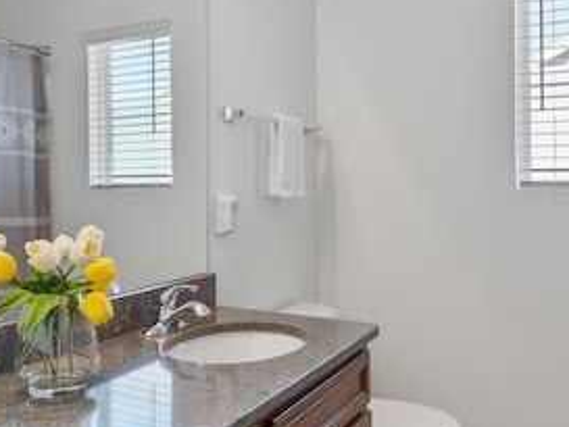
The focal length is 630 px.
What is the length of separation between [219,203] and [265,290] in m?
0.46

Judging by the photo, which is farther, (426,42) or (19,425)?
(426,42)

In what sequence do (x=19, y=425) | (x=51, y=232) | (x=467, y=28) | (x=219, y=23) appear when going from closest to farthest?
1. (x=19, y=425)
2. (x=51, y=232)
3. (x=219, y=23)
4. (x=467, y=28)

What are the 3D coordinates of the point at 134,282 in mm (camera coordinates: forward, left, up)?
(1724, 407, -182)

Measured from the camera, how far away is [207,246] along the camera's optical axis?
2026 mm

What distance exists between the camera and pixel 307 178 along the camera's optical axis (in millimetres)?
2676

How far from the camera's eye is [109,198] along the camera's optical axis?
162 centimetres

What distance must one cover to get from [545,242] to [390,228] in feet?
1.91

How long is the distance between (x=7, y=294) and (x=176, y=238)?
646mm

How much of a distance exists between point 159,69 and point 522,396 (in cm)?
178

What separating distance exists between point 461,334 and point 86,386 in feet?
5.47

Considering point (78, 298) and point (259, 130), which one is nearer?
point (78, 298)

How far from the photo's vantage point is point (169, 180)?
186cm

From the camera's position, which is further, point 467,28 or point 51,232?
point 467,28

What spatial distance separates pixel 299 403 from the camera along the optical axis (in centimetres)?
138

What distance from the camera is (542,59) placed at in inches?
91.8

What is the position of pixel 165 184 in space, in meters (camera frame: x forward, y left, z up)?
(1.84, 0.35, 0.09)

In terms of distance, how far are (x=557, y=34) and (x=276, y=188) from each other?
118cm

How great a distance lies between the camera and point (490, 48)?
2391 mm

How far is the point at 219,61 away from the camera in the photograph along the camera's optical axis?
2.05m

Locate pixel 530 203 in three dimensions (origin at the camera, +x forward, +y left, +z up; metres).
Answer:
(2.38, -0.91, 0.04)

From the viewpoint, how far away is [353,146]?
105 inches

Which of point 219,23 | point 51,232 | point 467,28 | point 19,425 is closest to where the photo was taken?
point 19,425
